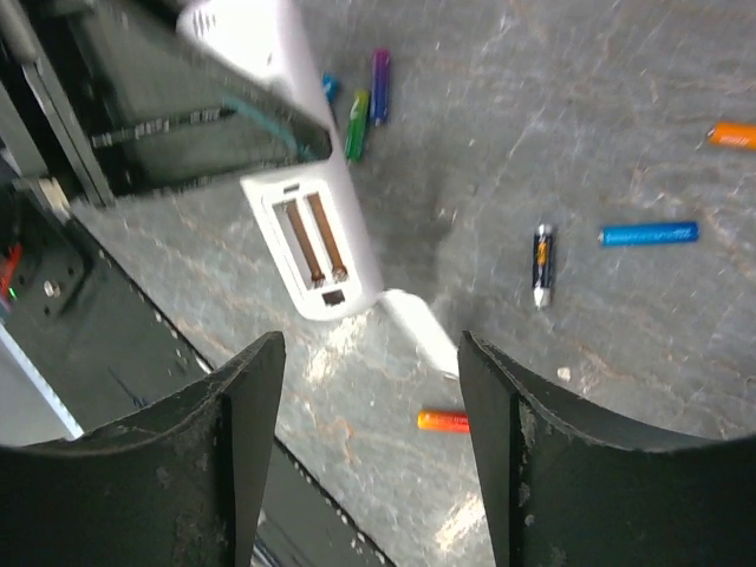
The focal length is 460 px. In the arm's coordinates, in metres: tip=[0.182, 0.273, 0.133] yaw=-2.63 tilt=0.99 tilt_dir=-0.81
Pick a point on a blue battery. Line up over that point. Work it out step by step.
Blue battery: at (659, 233)
Spot straight below the gripper: (445, 327)
Error right in the image ≈ 0.108 m
Error up in the image ≈ 0.045 m
Image right, in the arm's axes = (cos(yaw), sin(yaw)) = (cos(-2.63), sin(-2.63)) = (-0.872, -0.490)
Image up, in the arm's axes = (-sin(yaw), cos(yaw)) = (0.490, -0.872)
Move = error right × image right + error up × image up = 0.108 × (-0.872, -0.490) + 0.045 × (0.490, -0.872) = (-0.072, -0.092) m
Target = tip + move = (0.182, 0.273) + (-0.072, -0.092) = (0.110, 0.181) m
Length of the move = √((-0.072)² + (-0.092)²) = 0.117 m
Lined up before moving (within 0.02 m)? 0.117 ≥ 0.02, so no
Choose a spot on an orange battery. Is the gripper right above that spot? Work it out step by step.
Orange battery: at (725, 135)
Spot straight below the gripper: (445, 327)
Error right in the image ≈ 0.136 m
Error up in the image ≈ 0.089 m
Image right, in the arm's axes = (cos(yaw), sin(yaw)) = (cos(-2.63), sin(-2.63)) = (-0.872, -0.490)
Image up, in the arm's axes = (-sin(yaw), cos(yaw)) = (0.490, -0.872)
Move = error right × image right + error up × image up = 0.136 × (-0.872, -0.490) + 0.089 × (0.490, -0.872) = (-0.075, -0.144) m
Target = tip + move = (0.182, 0.273) + (-0.075, -0.144) = (0.107, 0.129) m
Length of the move = √((-0.075)² + (-0.144)²) = 0.162 m
Lined up (within 0.02 m)? 0.162 ≥ 0.02, so no
